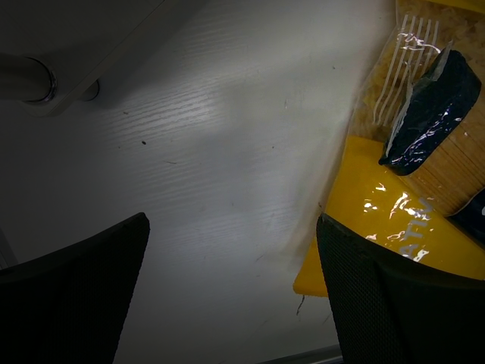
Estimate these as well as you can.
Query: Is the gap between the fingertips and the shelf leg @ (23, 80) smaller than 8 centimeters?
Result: no
